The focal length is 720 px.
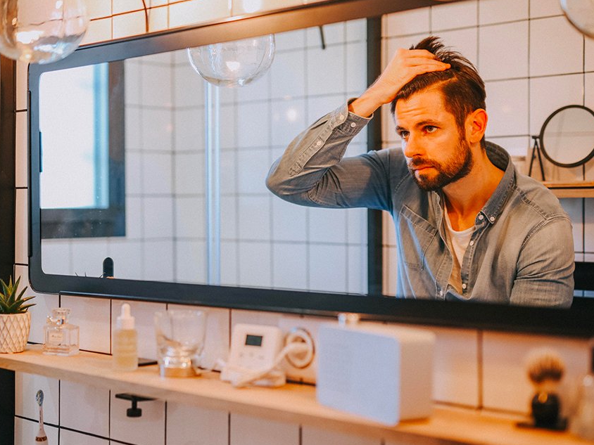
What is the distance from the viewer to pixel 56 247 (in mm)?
1859

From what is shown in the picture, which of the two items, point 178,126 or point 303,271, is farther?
point 178,126

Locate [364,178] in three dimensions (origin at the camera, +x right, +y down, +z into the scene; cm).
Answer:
(14, -9, 147)

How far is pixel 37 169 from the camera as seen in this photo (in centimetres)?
190

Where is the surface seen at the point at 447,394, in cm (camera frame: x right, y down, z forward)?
(26, 30, 126)

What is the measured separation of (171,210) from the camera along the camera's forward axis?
1.80 metres

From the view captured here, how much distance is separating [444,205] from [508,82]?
0.25 metres

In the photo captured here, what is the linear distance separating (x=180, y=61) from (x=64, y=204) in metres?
0.51

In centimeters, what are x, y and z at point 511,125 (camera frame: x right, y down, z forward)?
(39, -18, 131)

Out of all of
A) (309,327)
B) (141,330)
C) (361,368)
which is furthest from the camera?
(141,330)

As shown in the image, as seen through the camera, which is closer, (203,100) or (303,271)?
(303,271)

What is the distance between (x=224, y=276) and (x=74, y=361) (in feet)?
1.32

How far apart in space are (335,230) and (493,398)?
0.50 meters

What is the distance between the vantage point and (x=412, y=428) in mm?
1099

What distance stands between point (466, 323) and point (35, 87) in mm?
1316

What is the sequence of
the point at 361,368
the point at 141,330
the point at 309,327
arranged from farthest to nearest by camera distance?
the point at 141,330, the point at 309,327, the point at 361,368

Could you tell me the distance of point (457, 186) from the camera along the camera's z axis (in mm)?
1327

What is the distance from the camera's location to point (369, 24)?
1.45 m

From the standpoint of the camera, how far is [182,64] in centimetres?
171

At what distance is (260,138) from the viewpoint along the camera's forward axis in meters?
1.73

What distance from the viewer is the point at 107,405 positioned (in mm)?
1750

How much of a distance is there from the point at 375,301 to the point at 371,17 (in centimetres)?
56

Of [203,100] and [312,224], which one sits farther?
[203,100]
